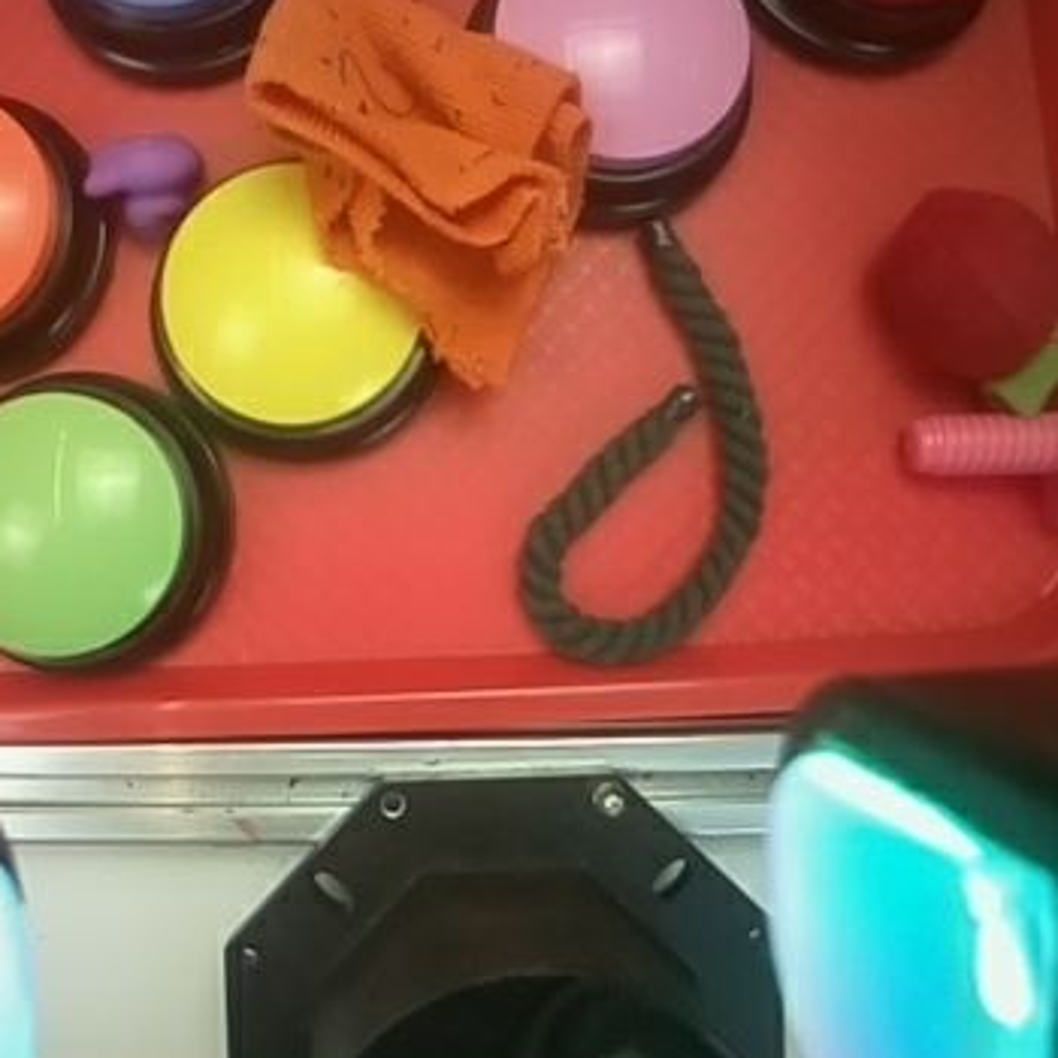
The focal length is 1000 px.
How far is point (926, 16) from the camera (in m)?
0.28
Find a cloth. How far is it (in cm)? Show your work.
Location: (418, 149)
Endpoints: (245, 90), (562, 252)
Apparent span = √((562 - 245)² + (252 - 90)²) = 356 px
Actual span ≈ 8.4 cm
Depth = focal length · actual span / apparent span = 1000 · 8.4 / 356 = 23.6 cm
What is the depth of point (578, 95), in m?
0.25
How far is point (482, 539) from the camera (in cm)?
29.2
